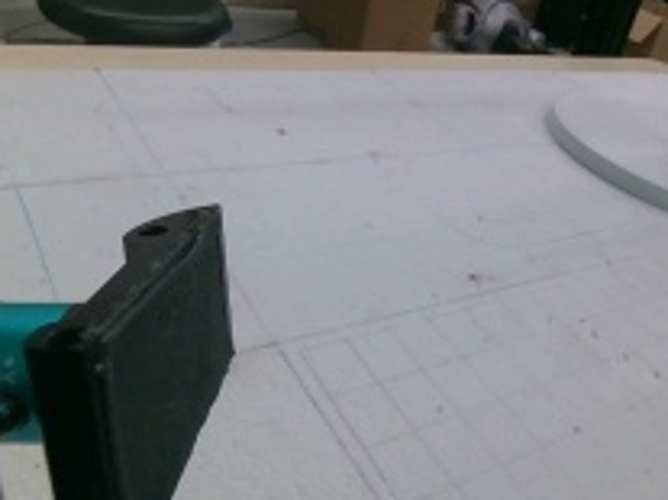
Can you tell me whether the spot at (59, 111) or the spot at (556, 127) is closer to the camera?
The spot at (59, 111)
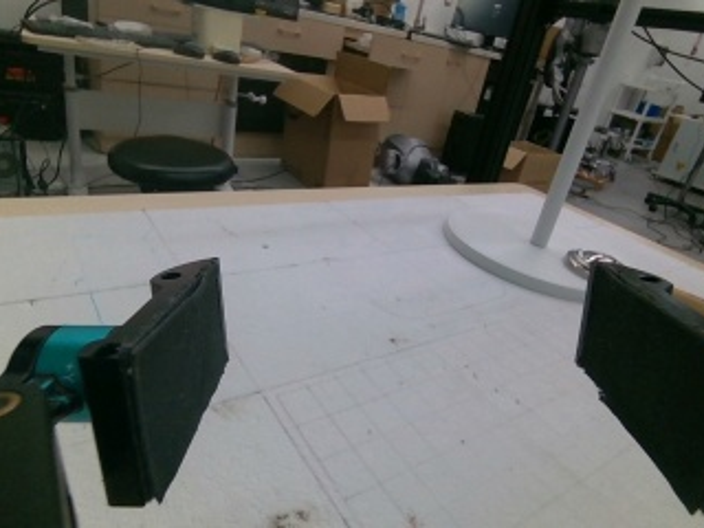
Can you tell me whether the spot at (115, 73) or the spot at (669, 234) is closer to the camera?
The spot at (115, 73)
